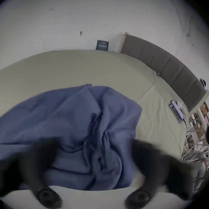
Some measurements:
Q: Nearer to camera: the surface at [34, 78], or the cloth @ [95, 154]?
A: The cloth @ [95, 154].
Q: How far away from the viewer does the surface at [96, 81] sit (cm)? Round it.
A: About 28 cm.
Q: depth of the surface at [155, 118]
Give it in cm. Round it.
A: About 25 cm.
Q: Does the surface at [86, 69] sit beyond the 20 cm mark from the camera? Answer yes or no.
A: Yes.
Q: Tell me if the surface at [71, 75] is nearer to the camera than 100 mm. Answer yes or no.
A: No.
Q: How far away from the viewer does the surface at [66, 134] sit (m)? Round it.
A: About 0.10 m.
